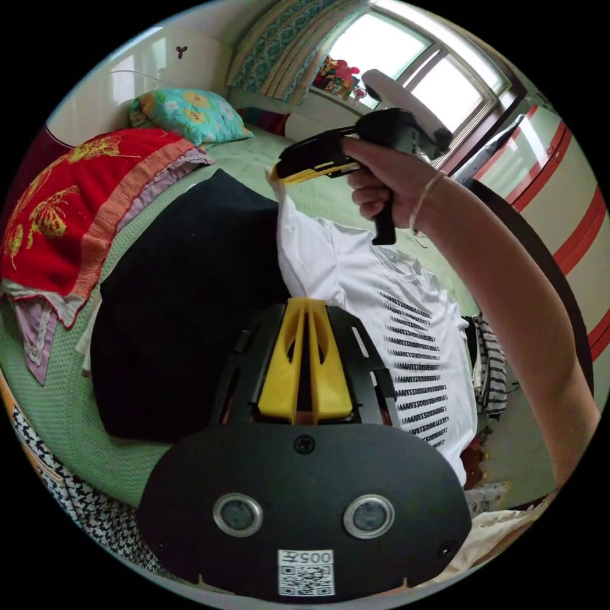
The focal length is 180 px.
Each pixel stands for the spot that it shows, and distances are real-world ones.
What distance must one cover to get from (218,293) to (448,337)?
2.482 ft

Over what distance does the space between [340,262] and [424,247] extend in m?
1.021

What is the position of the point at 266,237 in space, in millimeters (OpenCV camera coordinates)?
(-69, -117, 277)

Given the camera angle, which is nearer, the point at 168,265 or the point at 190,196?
the point at 168,265

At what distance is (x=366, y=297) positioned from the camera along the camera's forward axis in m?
0.426

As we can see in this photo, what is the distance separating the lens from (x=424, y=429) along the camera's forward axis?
32.3 cm

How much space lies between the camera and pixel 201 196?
0.710 ft

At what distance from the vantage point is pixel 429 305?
0.598 metres

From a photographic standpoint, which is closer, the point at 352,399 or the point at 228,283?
the point at 352,399

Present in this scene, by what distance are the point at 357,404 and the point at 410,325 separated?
0.509 metres

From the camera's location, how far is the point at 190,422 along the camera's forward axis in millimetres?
141

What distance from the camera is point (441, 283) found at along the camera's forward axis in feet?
2.752

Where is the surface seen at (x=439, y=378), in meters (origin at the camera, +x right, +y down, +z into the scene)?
(0.409, 0.216, 0.445)

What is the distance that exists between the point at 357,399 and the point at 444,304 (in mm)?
860

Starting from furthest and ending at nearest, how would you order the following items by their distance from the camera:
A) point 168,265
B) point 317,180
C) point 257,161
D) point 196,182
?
point 317,180 > point 257,161 > point 196,182 > point 168,265

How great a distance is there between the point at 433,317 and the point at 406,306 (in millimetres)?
168

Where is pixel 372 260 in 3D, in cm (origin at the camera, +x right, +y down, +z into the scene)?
(19.8, -15.1, 52.6)

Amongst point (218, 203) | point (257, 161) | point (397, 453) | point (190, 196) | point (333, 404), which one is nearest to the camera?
point (397, 453)

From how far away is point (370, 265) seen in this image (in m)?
0.508

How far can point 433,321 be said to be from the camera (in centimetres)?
56.0

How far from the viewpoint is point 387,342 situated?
0.401m

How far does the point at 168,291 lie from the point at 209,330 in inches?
2.48

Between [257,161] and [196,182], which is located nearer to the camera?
[196,182]
